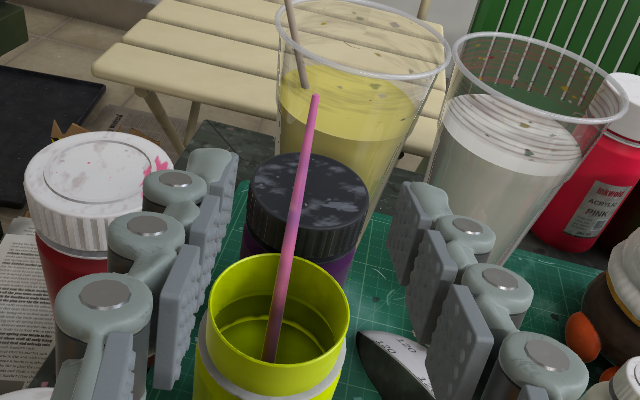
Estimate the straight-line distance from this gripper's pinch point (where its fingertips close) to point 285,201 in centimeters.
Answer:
11.9

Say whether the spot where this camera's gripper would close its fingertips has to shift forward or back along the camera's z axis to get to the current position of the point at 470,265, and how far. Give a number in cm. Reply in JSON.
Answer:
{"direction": "back", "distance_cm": 2.6}

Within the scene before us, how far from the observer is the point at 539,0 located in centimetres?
79.2

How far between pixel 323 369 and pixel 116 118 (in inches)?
42.72

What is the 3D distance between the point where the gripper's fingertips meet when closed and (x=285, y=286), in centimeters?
8.8

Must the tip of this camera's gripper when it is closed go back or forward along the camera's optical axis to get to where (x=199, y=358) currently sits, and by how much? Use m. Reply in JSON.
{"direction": "forward", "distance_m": 0.073}

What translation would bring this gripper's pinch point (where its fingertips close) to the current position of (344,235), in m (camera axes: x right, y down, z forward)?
(0.013, 0.009, 0.117)

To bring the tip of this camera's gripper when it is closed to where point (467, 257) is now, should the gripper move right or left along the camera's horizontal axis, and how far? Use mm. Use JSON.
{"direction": "right", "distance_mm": 35}

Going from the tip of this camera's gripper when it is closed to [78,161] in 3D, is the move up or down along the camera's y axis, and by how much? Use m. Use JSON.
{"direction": "up", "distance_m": 0.025}

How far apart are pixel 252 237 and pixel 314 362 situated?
95 millimetres

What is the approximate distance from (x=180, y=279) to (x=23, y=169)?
1.053 meters

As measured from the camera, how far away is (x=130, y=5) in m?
1.453

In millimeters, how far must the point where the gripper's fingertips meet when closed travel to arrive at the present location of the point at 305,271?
92

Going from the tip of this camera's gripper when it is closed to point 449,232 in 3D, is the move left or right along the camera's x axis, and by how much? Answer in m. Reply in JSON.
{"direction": "right", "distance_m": 0.033}

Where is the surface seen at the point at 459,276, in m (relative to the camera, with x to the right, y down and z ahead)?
(0.031, 0.017, 0.124)

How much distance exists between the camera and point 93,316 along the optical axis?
84 millimetres

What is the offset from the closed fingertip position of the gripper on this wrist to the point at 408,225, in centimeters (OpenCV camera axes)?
(2.5, -0.1, 0.3)

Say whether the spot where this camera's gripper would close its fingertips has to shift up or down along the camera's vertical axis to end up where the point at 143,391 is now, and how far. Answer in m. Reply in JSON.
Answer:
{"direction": "down", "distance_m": 0.026}

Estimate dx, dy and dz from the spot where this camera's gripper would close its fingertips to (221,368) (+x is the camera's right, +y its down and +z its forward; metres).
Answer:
(-0.036, 0.055, 0.059)

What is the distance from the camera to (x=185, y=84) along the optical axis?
0.508m
